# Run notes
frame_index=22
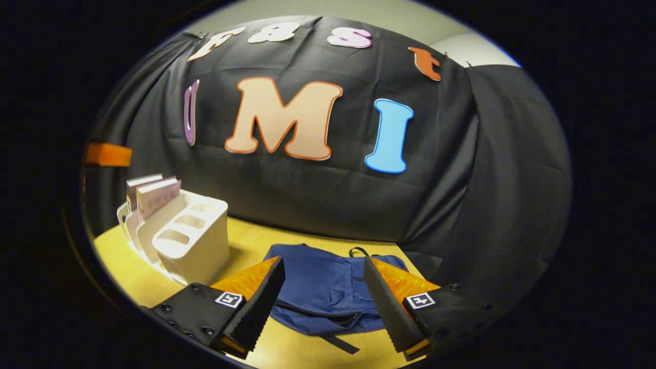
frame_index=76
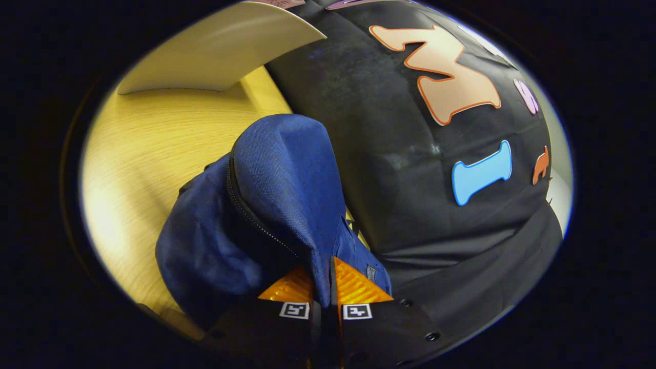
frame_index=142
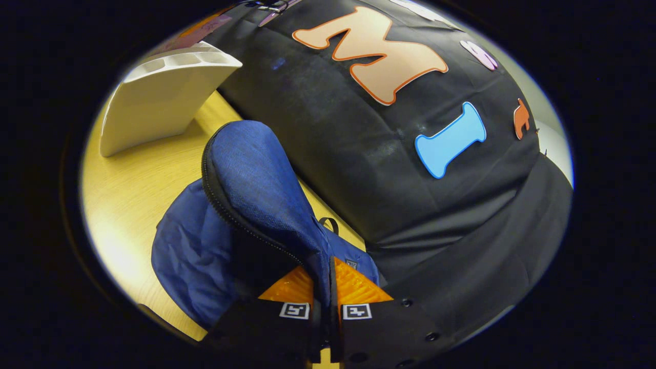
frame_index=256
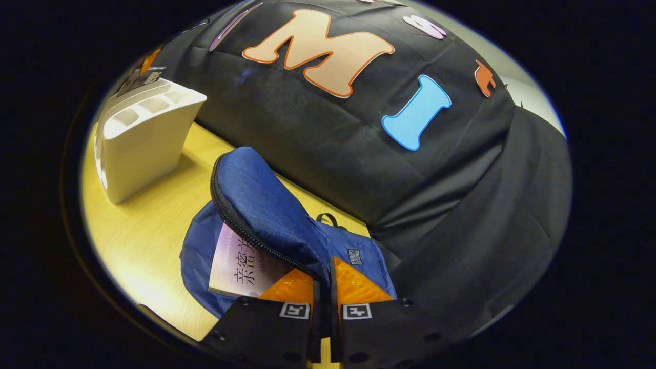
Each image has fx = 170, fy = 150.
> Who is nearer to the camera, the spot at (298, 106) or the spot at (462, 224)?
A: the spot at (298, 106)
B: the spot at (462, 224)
A
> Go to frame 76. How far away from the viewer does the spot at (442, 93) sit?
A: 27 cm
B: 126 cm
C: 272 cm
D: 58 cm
A
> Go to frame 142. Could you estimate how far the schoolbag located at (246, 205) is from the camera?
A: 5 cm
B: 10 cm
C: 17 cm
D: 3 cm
B
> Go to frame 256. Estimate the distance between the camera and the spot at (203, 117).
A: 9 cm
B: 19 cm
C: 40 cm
C
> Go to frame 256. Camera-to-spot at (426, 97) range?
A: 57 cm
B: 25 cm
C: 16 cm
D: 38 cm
D
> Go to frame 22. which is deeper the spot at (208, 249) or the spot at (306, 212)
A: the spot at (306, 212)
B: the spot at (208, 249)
A
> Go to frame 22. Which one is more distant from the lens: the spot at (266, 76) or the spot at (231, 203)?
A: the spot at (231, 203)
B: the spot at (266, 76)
A
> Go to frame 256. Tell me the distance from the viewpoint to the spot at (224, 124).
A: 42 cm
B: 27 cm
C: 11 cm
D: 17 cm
A
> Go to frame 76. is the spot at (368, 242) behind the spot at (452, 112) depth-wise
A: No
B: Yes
B
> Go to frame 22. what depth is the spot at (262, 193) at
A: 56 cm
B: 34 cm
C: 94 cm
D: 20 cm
A
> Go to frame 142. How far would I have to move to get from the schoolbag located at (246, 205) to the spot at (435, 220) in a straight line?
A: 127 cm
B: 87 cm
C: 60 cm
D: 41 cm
C
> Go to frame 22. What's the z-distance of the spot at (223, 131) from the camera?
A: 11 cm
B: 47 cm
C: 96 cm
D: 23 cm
B
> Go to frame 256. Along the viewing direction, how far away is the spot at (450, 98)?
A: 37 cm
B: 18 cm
A
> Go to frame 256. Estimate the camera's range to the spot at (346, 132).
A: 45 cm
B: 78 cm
A
